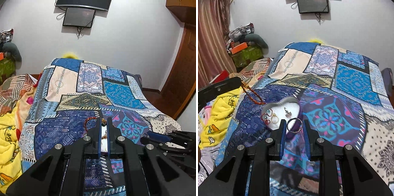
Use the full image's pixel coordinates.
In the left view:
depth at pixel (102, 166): 187 mm
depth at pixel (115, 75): 713 mm
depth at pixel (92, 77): 634 mm
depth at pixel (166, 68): 1638 mm
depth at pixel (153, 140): 133 mm
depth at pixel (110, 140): 75 mm
